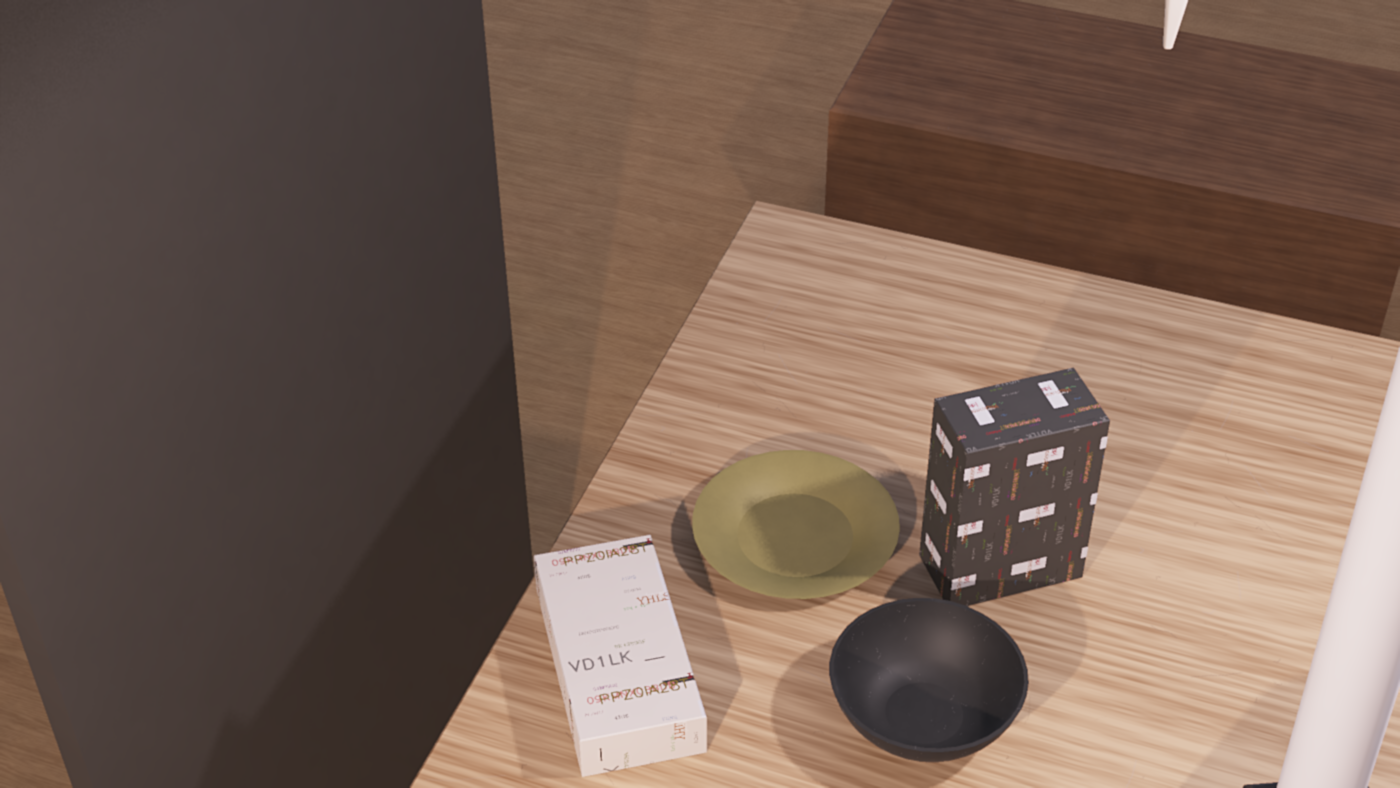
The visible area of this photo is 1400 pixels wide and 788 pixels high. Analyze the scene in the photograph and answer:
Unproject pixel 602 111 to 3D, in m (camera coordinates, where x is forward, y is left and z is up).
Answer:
(3.345, 0.161, 0.466)

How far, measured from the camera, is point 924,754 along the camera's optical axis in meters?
1.314

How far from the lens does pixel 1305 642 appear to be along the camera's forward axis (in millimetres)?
1437

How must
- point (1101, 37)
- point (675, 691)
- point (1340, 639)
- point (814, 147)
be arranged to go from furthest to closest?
1. point (814, 147)
2. point (1101, 37)
3. point (675, 691)
4. point (1340, 639)

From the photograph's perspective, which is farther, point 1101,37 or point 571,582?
point 1101,37

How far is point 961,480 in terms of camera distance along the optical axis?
1.377m

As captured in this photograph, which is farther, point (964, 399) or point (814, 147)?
point (814, 147)

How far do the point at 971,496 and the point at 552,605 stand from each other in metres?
0.300

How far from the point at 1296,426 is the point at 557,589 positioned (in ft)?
1.996

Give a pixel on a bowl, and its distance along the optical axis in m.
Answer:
(928, 678), 1.409 m

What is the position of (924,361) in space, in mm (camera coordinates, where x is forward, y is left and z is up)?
(1663, -184, 27)

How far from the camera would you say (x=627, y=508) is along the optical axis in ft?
5.053

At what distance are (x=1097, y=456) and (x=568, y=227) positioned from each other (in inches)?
71.06

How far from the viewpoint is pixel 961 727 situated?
137.8cm

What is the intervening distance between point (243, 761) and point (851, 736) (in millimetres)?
596

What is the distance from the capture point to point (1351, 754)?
112.0 centimetres

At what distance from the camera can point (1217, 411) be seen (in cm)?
161.6

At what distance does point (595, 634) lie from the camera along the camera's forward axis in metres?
1.396
